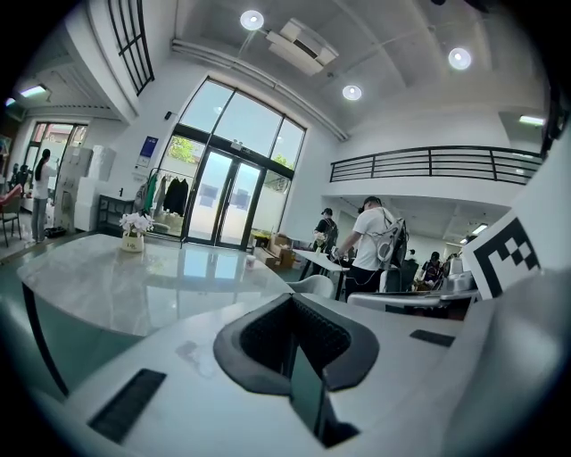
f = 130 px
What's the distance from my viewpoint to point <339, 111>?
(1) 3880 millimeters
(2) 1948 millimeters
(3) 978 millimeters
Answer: 1
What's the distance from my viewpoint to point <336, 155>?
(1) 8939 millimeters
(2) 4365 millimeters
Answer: 2
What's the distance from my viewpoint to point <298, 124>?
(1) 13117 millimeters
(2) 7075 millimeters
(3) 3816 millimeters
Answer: 3
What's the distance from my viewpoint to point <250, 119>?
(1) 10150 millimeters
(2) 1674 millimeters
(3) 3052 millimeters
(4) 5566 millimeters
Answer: 3
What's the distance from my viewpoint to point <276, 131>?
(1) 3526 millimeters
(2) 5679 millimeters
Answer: 1
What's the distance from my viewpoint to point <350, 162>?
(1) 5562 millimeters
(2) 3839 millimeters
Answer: 2
